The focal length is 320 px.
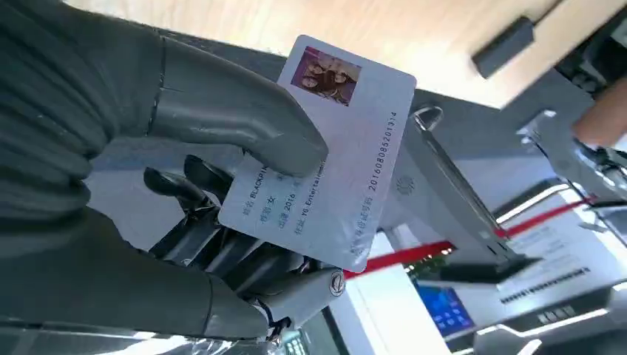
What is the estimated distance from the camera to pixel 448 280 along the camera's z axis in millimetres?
1244
